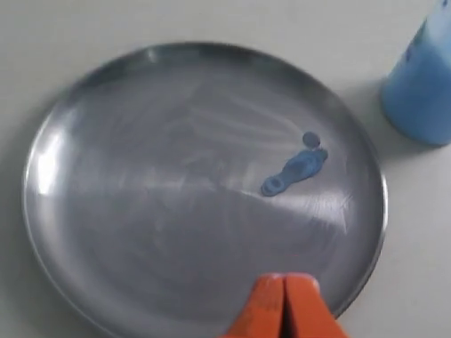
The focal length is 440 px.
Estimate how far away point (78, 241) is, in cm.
29.4
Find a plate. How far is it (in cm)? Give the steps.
Pixel: (179, 187)
Opposite edges: (34, 250), (369, 140)
Span in the image = sqrt((369 - 34)^2 + (250 - 140)^2) = 353 px
True span: about 25.8 cm
Distance from the camera = focal length * true span / span in the image = 440 * 25.8 / 353 = 32.2 cm
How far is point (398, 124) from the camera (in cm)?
39.0
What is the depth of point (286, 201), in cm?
34.2
